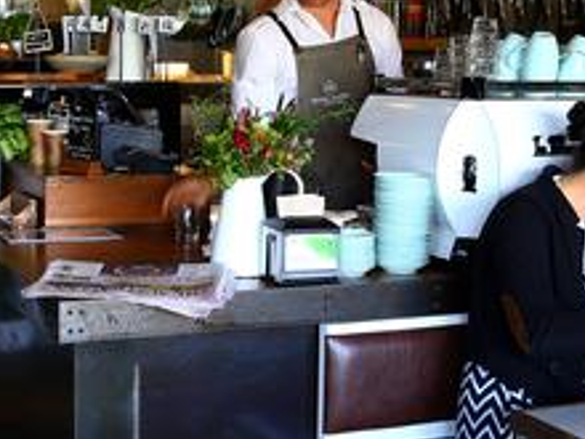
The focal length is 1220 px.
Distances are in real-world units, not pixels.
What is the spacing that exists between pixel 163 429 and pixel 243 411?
0.71ft

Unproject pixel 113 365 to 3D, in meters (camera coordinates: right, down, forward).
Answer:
(-0.44, 0.36, 3.00)

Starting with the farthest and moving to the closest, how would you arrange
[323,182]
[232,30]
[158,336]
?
[232,30], [323,182], [158,336]

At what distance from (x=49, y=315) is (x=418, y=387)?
3.38 ft

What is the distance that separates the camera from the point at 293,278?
10.2 ft

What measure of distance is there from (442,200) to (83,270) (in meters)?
0.95

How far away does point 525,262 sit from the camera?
297cm

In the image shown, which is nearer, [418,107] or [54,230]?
[418,107]

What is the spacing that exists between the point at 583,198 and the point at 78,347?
1.31 metres

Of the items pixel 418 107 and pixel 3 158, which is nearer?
pixel 418 107

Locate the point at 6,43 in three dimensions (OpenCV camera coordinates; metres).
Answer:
(-1.20, -0.73, 5.03)

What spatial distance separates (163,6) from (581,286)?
242 centimetres

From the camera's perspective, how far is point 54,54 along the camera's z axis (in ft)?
16.9

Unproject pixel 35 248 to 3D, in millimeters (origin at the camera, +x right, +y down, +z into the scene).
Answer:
(-793, 91, 3751)

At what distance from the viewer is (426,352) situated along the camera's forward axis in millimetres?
3315

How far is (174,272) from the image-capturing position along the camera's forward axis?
3147mm

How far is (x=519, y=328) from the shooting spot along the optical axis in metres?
2.95

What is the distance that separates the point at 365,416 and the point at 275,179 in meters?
0.66

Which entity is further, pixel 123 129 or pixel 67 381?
pixel 123 129

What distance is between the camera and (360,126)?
359 cm

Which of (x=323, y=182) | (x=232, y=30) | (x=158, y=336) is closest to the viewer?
(x=158, y=336)

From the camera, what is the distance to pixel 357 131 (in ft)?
11.8

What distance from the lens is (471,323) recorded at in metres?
3.10
